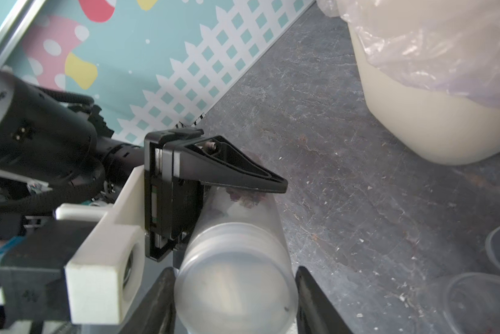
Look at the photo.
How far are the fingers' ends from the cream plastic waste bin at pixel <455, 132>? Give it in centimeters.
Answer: Roughly 26.7 cm.
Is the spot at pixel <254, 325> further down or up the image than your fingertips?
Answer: Down.
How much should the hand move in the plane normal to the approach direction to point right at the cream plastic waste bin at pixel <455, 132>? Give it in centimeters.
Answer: Right 22.4 cm / up 2.4 cm.
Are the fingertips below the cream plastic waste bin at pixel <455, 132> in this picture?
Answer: Yes.
